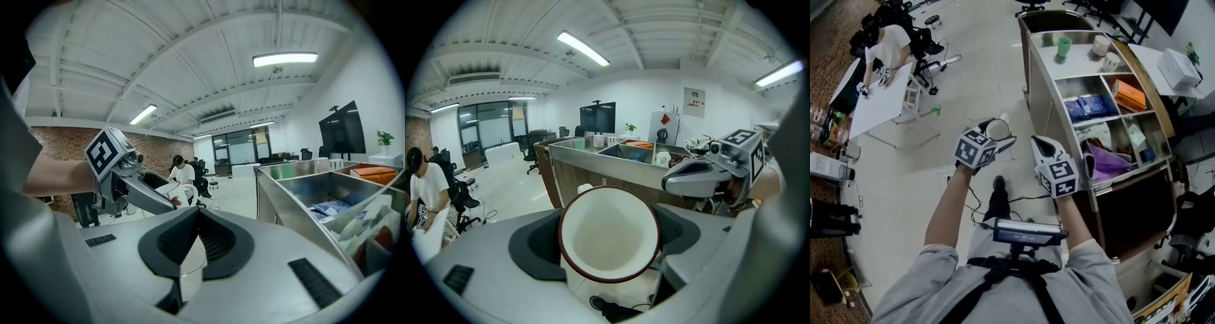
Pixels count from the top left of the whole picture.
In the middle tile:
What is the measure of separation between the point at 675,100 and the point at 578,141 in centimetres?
220.0

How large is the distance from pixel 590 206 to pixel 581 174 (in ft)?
1.180

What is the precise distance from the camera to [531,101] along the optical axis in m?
3.371

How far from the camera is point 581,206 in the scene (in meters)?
0.088

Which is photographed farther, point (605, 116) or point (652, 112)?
point (605, 116)

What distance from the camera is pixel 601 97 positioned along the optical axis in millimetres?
2484

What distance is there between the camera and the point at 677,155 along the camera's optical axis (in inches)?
17.01

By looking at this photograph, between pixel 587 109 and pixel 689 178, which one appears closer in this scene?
pixel 689 178

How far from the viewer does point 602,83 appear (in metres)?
2.338

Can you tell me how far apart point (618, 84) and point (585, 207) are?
2906 millimetres

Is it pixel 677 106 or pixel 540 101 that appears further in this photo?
pixel 540 101

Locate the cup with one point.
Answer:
(609, 234)

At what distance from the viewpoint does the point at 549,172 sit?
0.613 meters

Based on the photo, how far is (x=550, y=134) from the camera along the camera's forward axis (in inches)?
153.11

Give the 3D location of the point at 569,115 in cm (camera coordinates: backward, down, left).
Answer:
(-328.4, -171.2, 149.2)

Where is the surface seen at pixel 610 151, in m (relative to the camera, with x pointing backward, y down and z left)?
(-0.464, -0.040, -0.009)

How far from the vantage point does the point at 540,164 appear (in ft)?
2.186

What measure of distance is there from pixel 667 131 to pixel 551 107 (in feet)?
15.321
